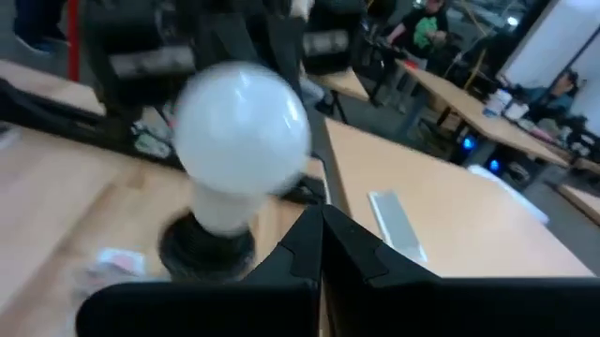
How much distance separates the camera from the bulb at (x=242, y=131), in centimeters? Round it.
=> 11 cm.
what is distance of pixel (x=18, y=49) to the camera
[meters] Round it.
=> 2.12 m.
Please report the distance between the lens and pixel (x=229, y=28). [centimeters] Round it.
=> 19 cm.
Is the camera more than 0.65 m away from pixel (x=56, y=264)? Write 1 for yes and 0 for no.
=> 0
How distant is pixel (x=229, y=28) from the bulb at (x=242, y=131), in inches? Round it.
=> 4 in.
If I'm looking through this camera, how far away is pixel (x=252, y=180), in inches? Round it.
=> 5 in.
